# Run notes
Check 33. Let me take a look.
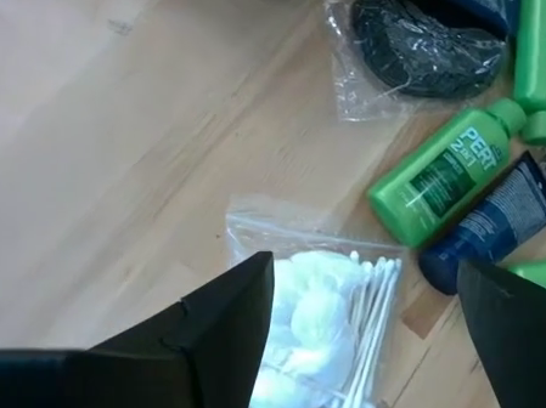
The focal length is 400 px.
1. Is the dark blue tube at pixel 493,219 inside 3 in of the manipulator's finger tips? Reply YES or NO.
NO
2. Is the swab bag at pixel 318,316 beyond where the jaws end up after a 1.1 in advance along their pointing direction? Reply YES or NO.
YES
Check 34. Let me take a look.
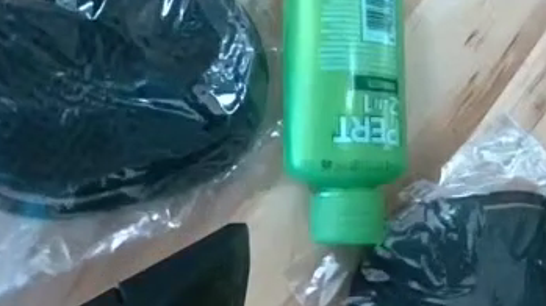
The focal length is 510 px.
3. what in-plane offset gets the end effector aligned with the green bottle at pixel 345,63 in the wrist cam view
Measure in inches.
0.5 in to the left; 1.4 in up
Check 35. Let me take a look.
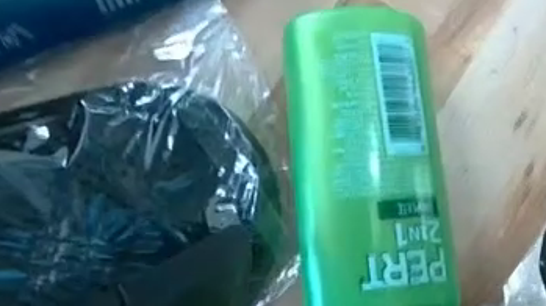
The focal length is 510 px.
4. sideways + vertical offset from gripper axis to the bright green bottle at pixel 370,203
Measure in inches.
0.2 in to the left; 0.4 in up
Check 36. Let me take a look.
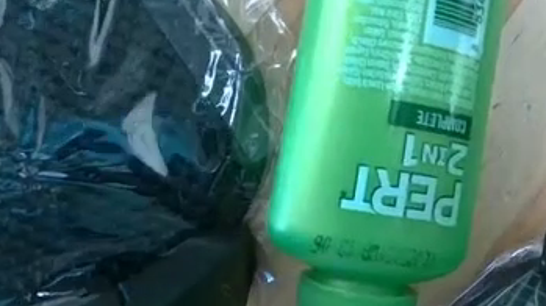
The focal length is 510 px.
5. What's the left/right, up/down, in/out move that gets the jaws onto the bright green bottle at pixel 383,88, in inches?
0.2 in to the left; 1.6 in up; 0.9 in back
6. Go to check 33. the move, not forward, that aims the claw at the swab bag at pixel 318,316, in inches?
0.6 in to the left; 1.9 in down
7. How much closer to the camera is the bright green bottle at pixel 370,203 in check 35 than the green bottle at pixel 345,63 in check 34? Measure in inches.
1.2 in
